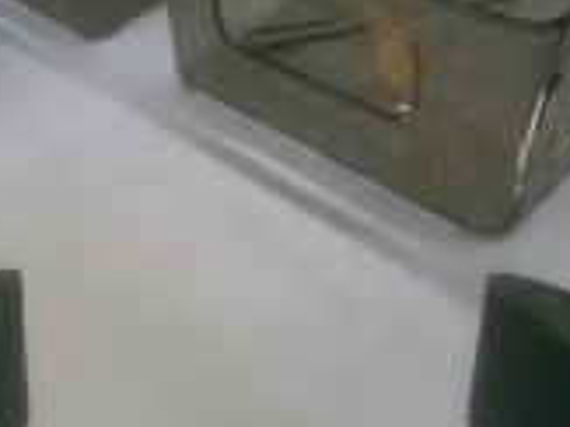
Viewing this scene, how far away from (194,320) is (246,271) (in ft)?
0.082

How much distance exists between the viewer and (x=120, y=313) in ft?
0.761

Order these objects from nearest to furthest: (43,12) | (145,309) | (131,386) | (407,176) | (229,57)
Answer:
1. (131,386)
2. (145,309)
3. (407,176)
4. (229,57)
5. (43,12)

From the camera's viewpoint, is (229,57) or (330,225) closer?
(330,225)

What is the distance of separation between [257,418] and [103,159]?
0.128 m

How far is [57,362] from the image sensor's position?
21.9cm

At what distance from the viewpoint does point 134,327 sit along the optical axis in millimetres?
228

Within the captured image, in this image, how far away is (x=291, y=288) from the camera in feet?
0.782

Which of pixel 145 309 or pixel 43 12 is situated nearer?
pixel 145 309

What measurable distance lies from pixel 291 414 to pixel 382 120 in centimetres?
9.8

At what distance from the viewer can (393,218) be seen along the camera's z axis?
26.0 cm

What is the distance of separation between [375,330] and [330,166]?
0.074 m

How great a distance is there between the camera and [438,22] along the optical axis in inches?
8.37

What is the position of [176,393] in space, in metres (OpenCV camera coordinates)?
(-0.031, 0.051, 0.211)

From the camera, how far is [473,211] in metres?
0.246

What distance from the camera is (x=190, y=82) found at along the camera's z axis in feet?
1.020

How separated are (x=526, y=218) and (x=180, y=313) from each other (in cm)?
11.6

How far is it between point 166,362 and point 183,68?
0.137m

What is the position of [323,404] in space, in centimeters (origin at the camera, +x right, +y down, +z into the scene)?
(1.0, 5.2, 20.9)

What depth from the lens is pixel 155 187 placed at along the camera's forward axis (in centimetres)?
27.4

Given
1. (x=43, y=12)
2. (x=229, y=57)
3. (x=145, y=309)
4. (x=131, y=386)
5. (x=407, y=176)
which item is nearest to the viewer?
(x=131, y=386)

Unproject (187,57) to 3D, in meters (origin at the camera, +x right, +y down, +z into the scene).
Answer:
(-0.040, -0.062, 0.305)
